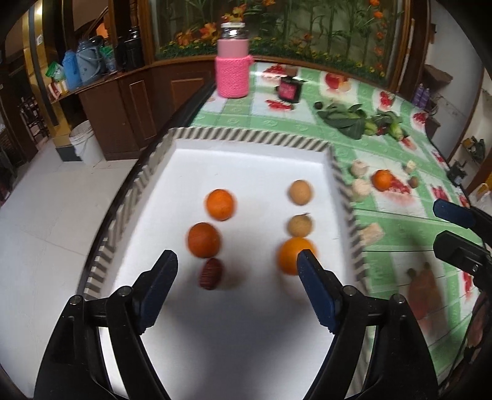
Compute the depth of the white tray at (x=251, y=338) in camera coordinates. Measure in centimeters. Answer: Approximately 12.3 cm
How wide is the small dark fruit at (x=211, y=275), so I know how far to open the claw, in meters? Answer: Approximately 0.018 m
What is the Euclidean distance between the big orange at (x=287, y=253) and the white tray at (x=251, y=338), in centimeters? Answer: Approximately 7.7 cm
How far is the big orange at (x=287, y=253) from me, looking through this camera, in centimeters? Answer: Approximately 14.5 cm
